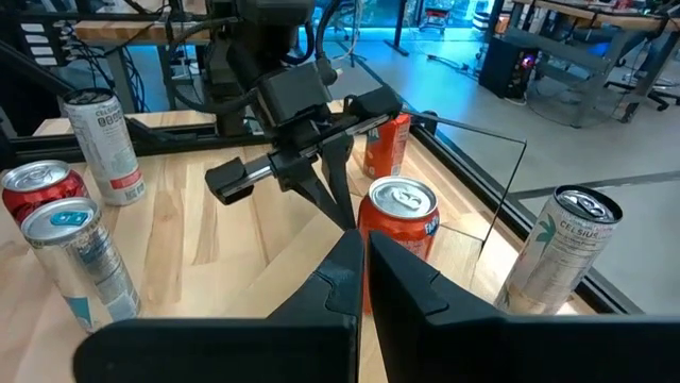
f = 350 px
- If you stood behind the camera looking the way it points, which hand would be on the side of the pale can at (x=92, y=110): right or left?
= left
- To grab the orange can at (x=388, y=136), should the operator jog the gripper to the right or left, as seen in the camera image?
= right
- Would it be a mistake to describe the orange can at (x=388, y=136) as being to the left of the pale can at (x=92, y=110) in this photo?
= yes
